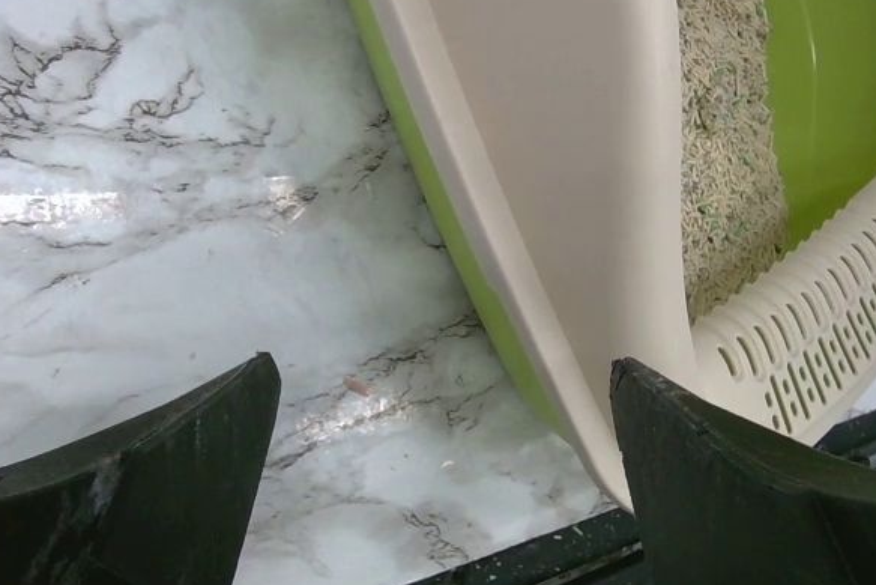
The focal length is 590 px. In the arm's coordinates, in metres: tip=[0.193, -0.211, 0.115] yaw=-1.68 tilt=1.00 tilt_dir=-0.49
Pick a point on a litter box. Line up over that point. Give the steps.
Litter box: at (525, 47)
Going straight down, the gripper lands at: (323, 349)
Error right in the image ≈ 0.020 m
Error up in the image ≈ 0.085 m
Image right, in the arm's axes = (cos(yaw), sin(yaw)) = (cos(-1.68), sin(-1.68)) = (-0.109, -0.994)
Image up, in the arm's axes = (-sin(yaw), cos(yaw)) = (0.994, -0.109)
Move = error right * image right + error up * image up = 0.020 * (-0.109, -0.994) + 0.085 * (0.994, -0.109) = (0.082, -0.029) m
Target = tip + move = (0.193, -0.211) + (0.082, -0.029) = (0.275, -0.240) m
Length of the move = sqrt(0.082^2 + (-0.029)^2) = 0.087 m
Lined up already (within 0.02 m)? 0.087 >= 0.02, so no
